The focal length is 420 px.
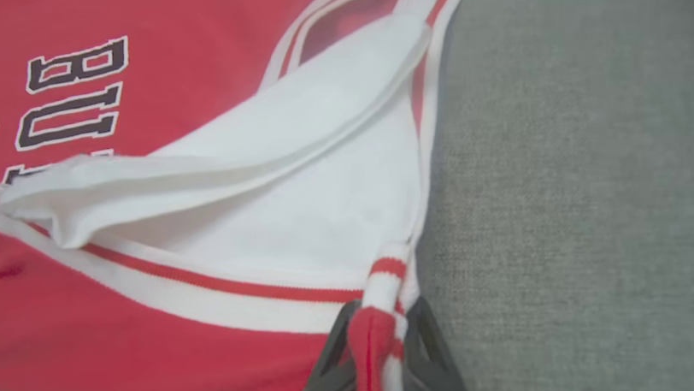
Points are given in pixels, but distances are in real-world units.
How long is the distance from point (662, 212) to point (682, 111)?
1.21 inches

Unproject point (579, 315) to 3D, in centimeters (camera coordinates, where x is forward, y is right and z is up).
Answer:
(9.6, 5.7, -2.9)

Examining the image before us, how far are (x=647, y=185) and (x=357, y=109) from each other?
8.1 centimetres

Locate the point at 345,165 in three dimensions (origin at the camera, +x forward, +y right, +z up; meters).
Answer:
(0.124, 0.000, 0.008)

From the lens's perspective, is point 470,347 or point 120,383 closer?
point 470,347

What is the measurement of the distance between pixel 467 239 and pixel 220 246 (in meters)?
0.071

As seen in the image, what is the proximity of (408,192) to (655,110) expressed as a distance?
0.071 metres

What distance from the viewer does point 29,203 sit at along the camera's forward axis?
0.437 ft

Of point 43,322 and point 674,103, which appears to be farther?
point 43,322

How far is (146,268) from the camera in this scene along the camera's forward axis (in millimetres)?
133

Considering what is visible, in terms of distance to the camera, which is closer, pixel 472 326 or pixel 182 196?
pixel 472 326

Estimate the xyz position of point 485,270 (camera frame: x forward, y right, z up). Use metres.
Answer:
(0.108, 0.037, -0.020)

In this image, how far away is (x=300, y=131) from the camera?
130mm

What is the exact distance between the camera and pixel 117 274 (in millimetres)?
137

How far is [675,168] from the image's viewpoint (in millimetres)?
104

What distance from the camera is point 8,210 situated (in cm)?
13.8

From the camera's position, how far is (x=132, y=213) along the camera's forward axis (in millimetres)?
126

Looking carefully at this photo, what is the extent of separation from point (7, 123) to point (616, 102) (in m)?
0.246

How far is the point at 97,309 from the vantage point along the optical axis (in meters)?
0.136

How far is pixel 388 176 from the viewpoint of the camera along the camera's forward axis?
0.120 m

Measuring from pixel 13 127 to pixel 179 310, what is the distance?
0.141 metres
